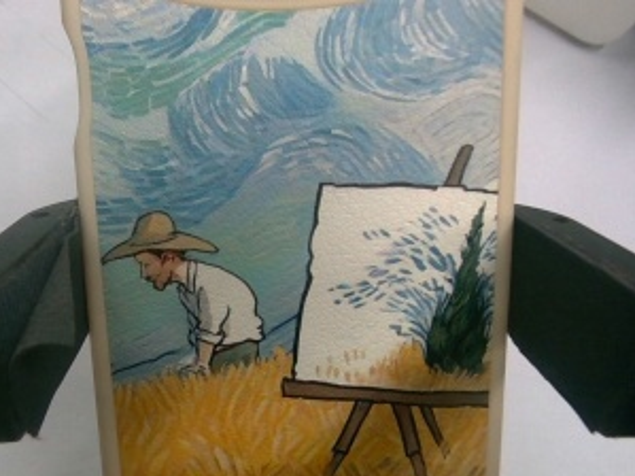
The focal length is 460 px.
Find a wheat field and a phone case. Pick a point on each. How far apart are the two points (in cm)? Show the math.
Wheat field: at (226, 443), depth ≈ 8.5 cm
Phone case: at (296, 141), depth ≈ 8.0 cm
Difference across the image ≈ 5.6 cm
Depth difference = 8.5 - 8.0 = 0.5 cm
Total distance = √(difference across the image² + depth difference²) = √(5.6² + 0.5²) = 5.6 cm
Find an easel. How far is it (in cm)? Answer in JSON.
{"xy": [366, 398], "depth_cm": 8.4}
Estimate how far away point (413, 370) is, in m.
0.084
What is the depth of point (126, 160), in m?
0.079
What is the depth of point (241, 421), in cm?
8.4
